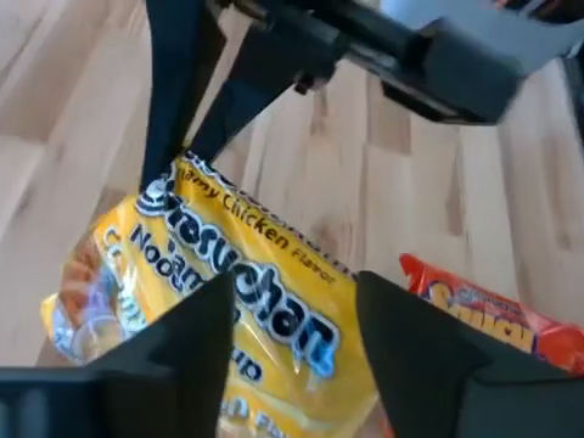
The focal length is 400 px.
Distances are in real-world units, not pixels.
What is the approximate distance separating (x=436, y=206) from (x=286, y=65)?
0.758 ft

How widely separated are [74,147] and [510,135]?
1.230ft

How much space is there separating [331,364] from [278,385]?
1.7 cm

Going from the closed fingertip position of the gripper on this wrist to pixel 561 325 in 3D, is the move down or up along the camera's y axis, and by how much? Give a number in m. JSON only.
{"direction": "down", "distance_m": 0.049}

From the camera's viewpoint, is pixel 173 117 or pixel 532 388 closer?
pixel 532 388

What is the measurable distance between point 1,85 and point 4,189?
0.268ft

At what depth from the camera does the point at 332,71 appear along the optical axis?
0.125m

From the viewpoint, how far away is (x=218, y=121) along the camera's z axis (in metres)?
0.139

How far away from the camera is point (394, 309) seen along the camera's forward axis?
84 mm

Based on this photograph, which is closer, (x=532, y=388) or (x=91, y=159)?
(x=532, y=388)

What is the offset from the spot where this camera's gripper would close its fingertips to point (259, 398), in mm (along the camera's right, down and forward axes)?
(-12, 33, 5)

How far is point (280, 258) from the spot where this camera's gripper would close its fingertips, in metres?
0.015

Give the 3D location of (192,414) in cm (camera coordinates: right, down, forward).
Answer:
(-1.6, 3.1, 6.2)

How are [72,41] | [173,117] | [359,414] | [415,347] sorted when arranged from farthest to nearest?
[72,41] > [173,117] > [359,414] > [415,347]

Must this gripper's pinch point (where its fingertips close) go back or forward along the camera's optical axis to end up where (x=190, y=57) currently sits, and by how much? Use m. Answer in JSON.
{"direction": "forward", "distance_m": 0.021}

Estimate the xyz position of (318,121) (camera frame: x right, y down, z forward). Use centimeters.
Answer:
(2.1, -8.0, 32.4)

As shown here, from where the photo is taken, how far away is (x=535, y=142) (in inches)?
15.34

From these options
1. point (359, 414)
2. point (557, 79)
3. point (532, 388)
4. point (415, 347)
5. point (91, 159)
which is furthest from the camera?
point (557, 79)

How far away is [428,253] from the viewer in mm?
300

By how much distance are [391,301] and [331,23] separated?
0.096 metres

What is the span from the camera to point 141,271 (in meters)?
0.137

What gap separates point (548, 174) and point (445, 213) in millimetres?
129

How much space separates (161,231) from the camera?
135mm

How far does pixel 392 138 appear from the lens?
33.9 centimetres

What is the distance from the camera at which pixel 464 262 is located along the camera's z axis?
306mm

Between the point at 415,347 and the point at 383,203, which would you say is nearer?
the point at 415,347

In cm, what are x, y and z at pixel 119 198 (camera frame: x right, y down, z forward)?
(-11.2, -1.3, 24.8)
